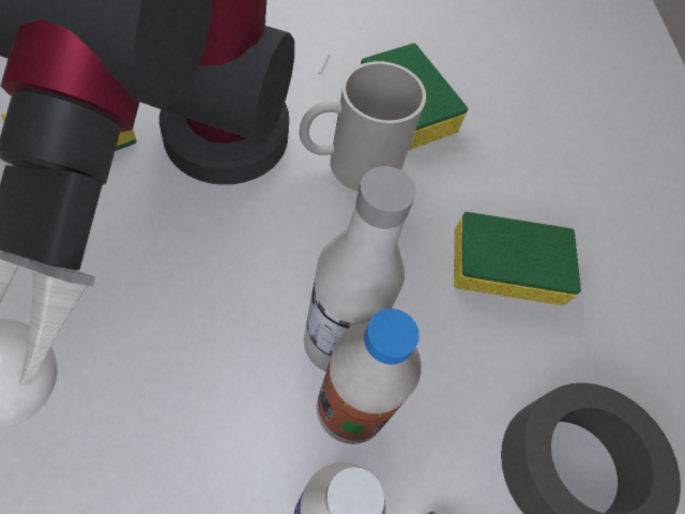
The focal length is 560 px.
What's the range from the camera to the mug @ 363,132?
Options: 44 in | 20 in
20 in
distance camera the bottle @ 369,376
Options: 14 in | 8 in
14 in
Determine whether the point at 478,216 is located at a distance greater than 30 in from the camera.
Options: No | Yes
No
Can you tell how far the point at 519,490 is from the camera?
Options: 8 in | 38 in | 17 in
17 in
